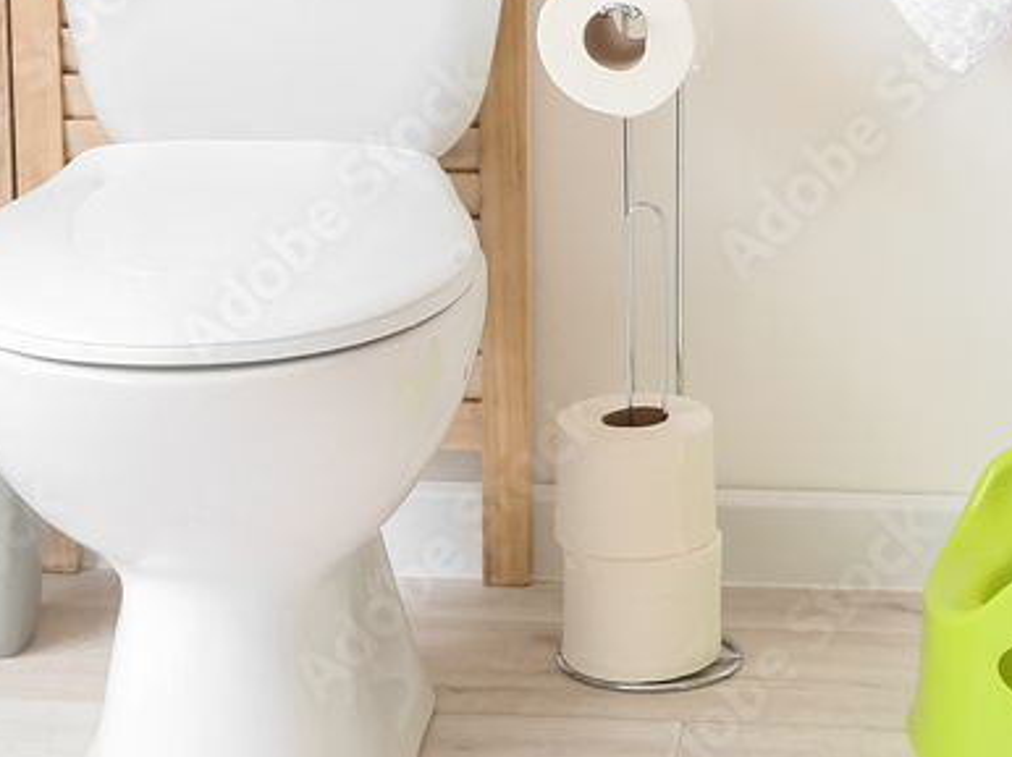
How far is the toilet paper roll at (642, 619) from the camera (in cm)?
223.2
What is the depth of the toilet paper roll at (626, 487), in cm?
220.3
